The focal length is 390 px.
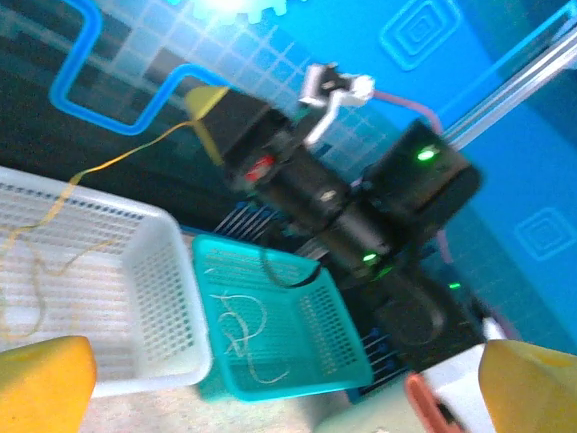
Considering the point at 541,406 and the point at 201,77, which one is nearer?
the point at 541,406

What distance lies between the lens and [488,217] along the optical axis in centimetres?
75.6

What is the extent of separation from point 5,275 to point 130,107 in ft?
0.884

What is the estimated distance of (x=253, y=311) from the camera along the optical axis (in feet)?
2.447

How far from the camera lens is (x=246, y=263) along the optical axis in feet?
2.330

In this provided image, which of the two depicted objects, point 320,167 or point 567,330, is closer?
point 320,167

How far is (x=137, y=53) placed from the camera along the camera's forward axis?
19.26 inches

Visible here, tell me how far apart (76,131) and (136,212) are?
0.142 meters

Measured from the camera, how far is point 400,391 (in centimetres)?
58.1

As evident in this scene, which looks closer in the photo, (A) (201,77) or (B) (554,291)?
(A) (201,77)

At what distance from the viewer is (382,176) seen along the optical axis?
280 mm

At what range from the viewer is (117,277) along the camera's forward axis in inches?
22.63

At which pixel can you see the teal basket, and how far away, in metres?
(351, 337), 0.754 metres

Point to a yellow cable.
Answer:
(125, 157)

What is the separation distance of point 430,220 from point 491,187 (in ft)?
1.888

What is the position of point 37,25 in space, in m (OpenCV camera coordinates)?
(-0.282, -0.214, 0.426)

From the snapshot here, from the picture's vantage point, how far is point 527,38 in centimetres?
69.1

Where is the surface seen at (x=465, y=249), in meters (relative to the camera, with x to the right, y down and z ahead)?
(0.349, 0.065, 0.772)

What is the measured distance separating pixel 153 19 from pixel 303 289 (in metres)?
0.579
